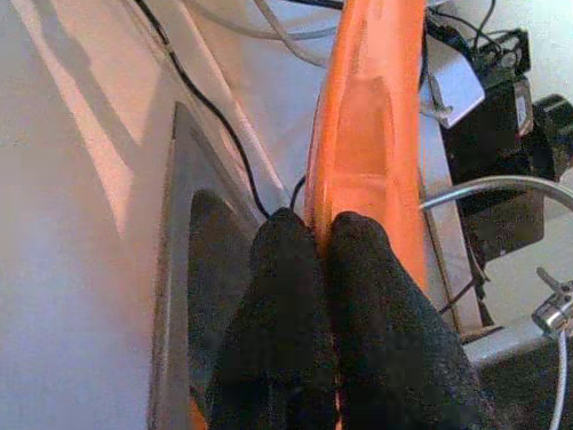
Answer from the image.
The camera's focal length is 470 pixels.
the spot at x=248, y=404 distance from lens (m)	0.06
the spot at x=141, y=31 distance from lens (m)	0.39
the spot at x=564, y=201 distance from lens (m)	0.50
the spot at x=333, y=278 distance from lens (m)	0.08
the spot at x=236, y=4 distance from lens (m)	0.43
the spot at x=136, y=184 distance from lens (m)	0.27
